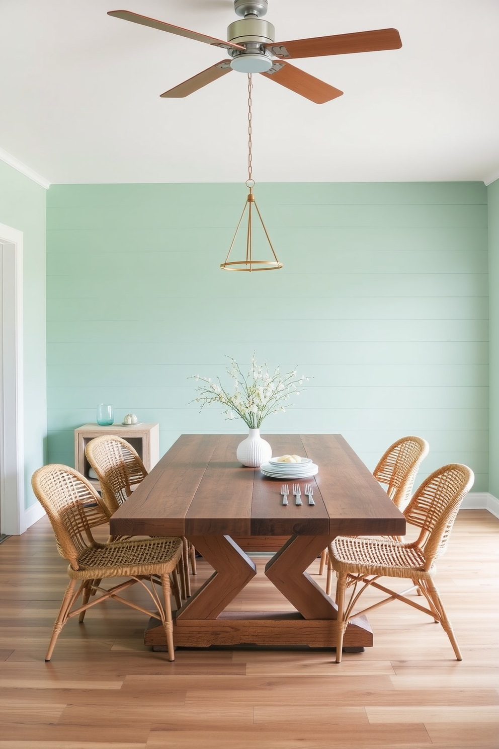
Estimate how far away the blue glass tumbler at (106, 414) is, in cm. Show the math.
Endpoints: (104, 404), (104, 425)
True size ≈ 17.6 cm
Size in pixels = 425 − 404 = 21 px
Focal length ≈ 620 px
Distance = focal length × true size ÷ size in pixels = 620 × 17.6 ÷ 21 = 519.6 cm
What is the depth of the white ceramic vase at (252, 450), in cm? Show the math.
Endpoints: (254, 428), (254, 467)
True size ≈ 20.3 cm
Size in pixels = 467 − 428 = 39 px
Distance = focal length × true size ÷ size in pixels = 620 × 20.3 ÷ 39 = 322.7 cm
